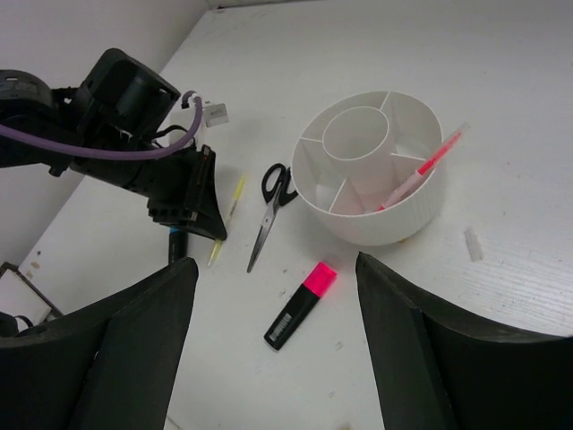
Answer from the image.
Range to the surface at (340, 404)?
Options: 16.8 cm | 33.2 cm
33.2 cm

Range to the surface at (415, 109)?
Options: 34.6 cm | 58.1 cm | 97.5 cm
34.6 cm

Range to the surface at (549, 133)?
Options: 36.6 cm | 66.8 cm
36.6 cm

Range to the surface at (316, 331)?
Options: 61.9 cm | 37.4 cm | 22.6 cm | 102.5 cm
37.4 cm

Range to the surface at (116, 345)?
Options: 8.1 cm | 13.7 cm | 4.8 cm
8.1 cm

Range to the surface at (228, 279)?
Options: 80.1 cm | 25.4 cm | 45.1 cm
45.1 cm

